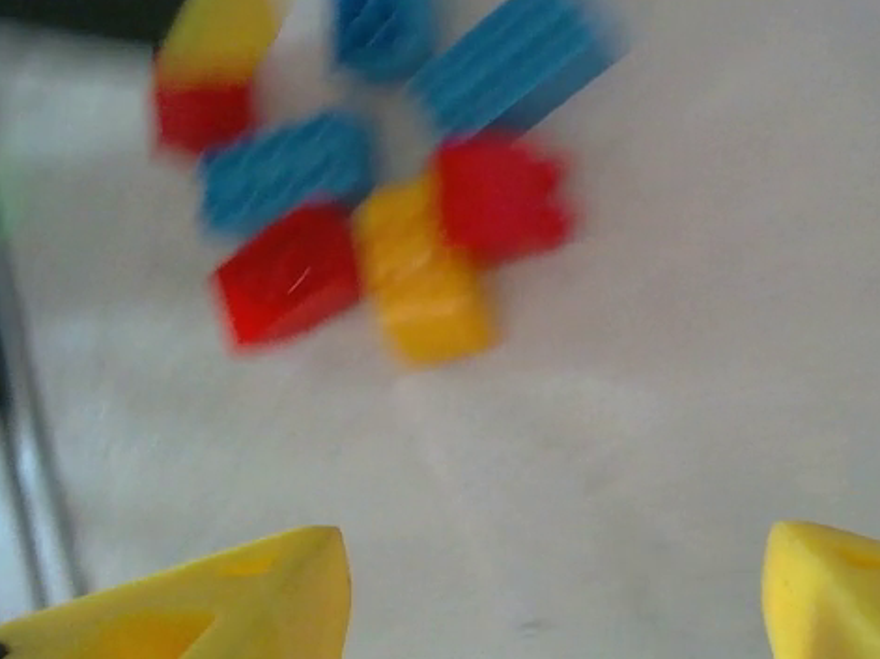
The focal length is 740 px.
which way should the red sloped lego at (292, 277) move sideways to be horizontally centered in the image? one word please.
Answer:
Right
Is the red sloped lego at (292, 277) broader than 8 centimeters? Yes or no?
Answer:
No
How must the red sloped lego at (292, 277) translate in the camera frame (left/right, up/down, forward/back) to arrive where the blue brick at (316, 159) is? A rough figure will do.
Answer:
1 centimeter to the right, then 4 centimeters up, then 1 centimeter forward
